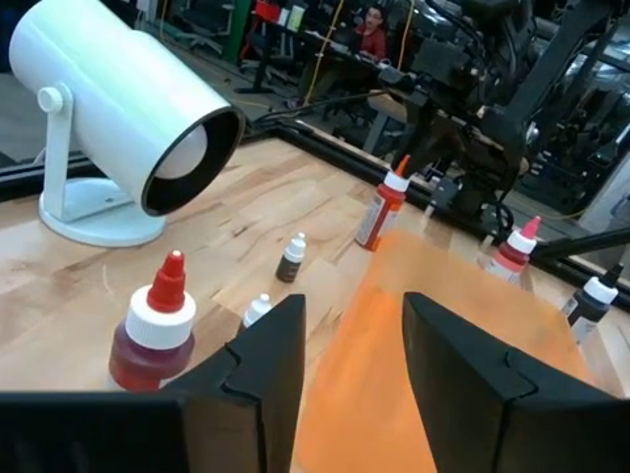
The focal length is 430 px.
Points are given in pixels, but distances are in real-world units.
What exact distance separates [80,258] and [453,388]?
32.9 cm

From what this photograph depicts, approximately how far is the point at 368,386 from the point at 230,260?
170mm

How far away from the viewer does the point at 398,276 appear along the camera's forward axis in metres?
0.444

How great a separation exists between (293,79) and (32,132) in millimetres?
2820

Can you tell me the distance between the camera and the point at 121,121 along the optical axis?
0.290 m

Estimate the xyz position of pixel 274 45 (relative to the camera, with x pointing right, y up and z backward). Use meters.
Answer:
(-0.422, 2.019, -4.513)

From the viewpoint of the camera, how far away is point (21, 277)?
0.960 feet

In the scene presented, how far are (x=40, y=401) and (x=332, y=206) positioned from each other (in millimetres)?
579

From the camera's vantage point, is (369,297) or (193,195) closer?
(193,195)

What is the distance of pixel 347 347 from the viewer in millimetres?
353

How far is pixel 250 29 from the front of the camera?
4.546 m

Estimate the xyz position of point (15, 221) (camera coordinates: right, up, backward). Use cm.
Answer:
(-23.9, 1.2, -33.9)

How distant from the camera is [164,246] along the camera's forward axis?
0.383 m

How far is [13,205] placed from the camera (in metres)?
0.353

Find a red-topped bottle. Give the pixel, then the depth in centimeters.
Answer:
(156, 329), 17.3 centimeters

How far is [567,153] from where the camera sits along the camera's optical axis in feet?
12.096

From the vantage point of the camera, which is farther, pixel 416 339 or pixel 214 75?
pixel 214 75

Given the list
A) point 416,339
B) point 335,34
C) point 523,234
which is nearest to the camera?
point 416,339
